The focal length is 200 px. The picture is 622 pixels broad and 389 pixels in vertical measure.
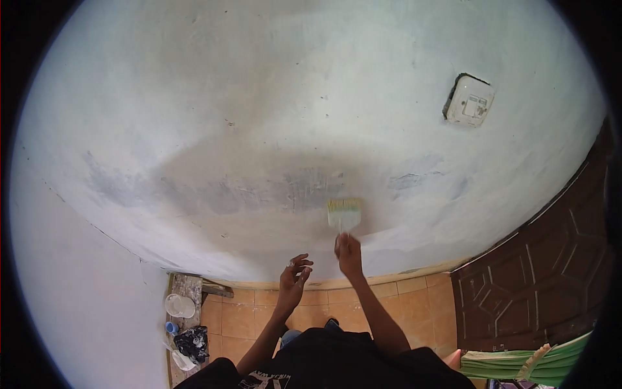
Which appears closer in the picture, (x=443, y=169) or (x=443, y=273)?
(x=443, y=169)

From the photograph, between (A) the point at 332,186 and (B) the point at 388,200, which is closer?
(A) the point at 332,186

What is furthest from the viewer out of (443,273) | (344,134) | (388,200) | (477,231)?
(443,273)

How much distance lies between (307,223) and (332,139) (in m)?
0.266

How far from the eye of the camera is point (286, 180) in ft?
1.155

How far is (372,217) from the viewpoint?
47.9cm

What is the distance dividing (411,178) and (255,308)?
1.508 meters

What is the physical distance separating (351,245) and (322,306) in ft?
3.782

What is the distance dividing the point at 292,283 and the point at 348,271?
5.38 inches

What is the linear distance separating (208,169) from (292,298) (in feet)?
1.075

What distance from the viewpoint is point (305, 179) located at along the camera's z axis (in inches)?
13.84

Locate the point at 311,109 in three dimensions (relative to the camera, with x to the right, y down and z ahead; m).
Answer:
(-0.005, -0.117, 0.233)

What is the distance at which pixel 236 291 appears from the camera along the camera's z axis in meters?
1.454

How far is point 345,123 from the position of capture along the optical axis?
25.1 centimetres

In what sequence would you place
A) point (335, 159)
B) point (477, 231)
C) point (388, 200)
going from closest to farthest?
point (335, 159) → point (388, 200) → point (477, 231)

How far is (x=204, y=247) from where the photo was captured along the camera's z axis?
649mm

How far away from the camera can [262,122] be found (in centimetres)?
24.5

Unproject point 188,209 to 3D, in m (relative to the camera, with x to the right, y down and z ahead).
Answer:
(-0.307, 0.018, 0.414)

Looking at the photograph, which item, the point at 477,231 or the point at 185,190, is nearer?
the point at 185,190

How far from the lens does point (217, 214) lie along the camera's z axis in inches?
17.46

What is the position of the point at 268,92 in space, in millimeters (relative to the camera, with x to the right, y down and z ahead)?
(-56, -130, 206)

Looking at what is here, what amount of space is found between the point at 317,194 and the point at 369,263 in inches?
26.17

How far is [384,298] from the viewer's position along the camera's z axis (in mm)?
1414
